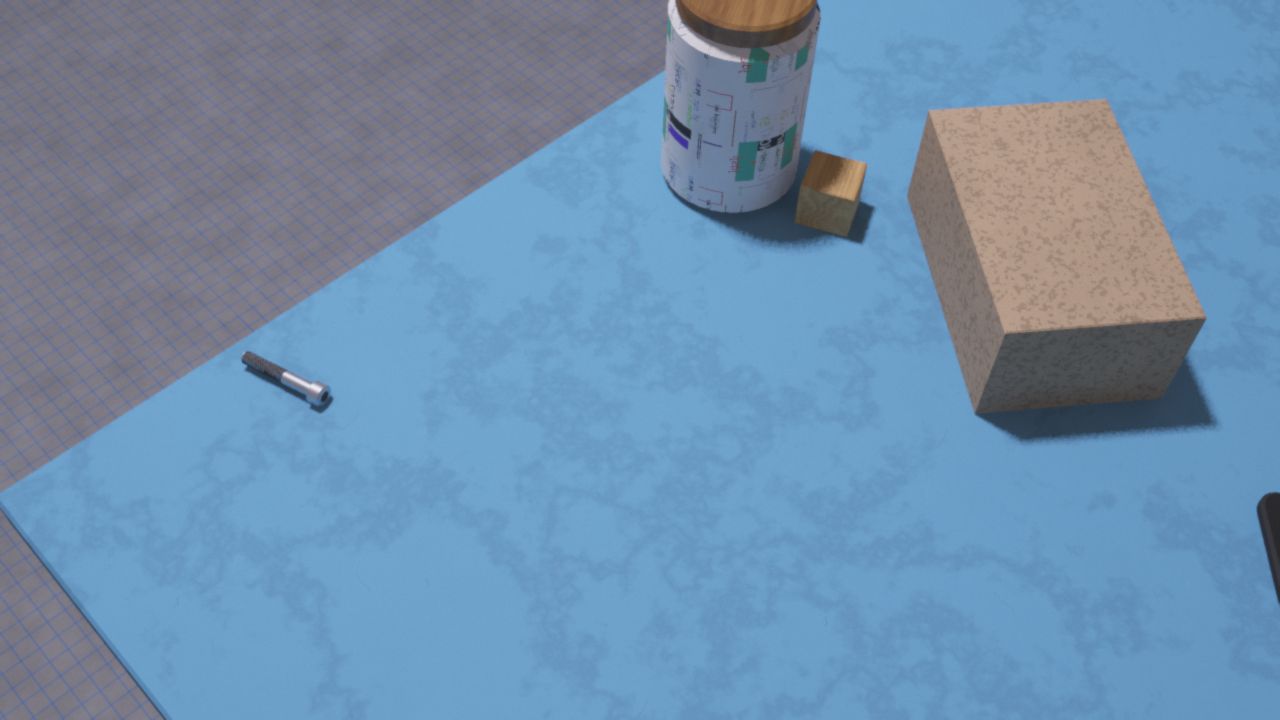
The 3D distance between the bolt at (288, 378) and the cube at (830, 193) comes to 0.324 m.
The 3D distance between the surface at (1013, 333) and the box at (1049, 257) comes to 0.057 m.
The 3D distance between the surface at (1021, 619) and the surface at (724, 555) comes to 0.149 m.
